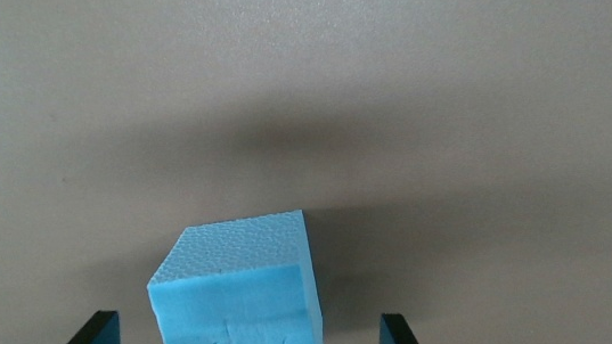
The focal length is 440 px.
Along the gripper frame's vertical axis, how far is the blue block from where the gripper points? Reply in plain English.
Shift 1.5 centimetres up to line up.
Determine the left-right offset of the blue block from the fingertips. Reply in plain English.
0.5 centimetres left.
